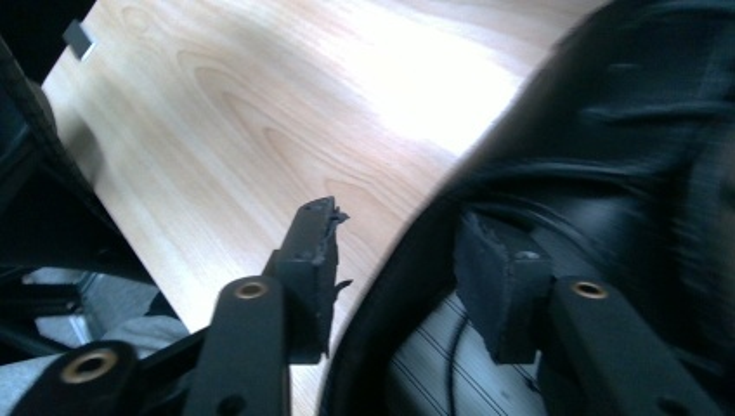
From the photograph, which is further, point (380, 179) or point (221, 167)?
point (221, 167)

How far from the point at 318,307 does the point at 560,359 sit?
4.4 centimetres

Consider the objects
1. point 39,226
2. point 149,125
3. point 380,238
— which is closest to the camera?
point 380,238

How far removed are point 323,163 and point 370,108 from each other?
0.135 ft

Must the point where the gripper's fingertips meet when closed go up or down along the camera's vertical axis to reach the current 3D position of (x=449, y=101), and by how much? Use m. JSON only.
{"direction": "up", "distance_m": 0.062}

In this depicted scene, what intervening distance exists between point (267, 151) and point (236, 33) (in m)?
0.100

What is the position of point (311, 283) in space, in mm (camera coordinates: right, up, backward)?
(-11, -15, -73)

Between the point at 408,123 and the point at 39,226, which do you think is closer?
the point at 408,123

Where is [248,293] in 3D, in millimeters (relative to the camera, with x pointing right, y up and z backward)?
(-22, -16, -69)

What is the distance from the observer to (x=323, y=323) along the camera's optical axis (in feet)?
0.252

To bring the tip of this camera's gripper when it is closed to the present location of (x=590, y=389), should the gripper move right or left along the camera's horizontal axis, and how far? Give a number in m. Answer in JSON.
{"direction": "right", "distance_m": 0.023}

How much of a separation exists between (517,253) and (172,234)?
243 millimetres

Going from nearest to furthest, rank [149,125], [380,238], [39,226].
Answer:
[380,238], [149,125], [39,226]

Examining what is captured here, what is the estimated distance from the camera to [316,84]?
23.1 centimetres

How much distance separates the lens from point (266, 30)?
25.7 centimetres

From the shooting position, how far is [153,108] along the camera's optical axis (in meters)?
0.287

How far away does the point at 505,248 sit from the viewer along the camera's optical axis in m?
0.074

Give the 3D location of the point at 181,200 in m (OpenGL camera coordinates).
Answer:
(-0.127, 0.005, -0.257)

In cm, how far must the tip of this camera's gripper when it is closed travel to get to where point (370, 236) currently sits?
8.6

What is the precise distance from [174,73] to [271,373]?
0.975 ft

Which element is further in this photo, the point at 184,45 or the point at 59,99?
the point at 59,99

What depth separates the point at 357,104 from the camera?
0.216 metres

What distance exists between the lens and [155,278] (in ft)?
0.831

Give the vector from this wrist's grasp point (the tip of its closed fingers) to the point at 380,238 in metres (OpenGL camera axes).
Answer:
(-0.002, -0.009, -0.083)

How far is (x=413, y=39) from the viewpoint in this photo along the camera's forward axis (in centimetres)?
21.1

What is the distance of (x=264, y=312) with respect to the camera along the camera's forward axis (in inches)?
2.53
